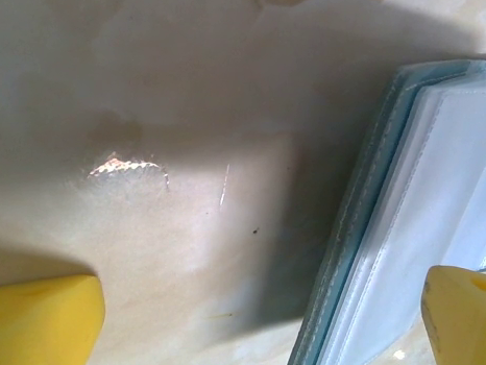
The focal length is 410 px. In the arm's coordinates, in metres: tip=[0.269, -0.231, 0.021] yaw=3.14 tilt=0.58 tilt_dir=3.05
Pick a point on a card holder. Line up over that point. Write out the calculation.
Card holder: pixel (386, 151)
Going straight down, the gripper lands at: (222, 240)
Error right in the picture ≈ 0.032 m
Error up in the picture ≈ 0.027 m
Picture right, in the arm's axes = (cos(yaw), sin(yaw)) = (cos(3.14), sin(3.14)) = (-1.000, 0.002)
Picture up, in the arm's axes = (-sin(yaw), cos(yaw)) = (-0.002, -1.000)
Move = error right × picture right + error up × picture up = 0.032 × (-1.000, 0.002) + 0.027 × (-0.002, -1.000) = (-0.032, -0.027) m
New position = tip + move = (0.269, -0.231) + (-0.032, -0.027) = (0.237, -0.258) m
Length of the move = √((-0.032)² + (-0.027)²) = 0.042 m
Lined up already (within 0.02 m)? 0.042 ≥ 0.02, so no
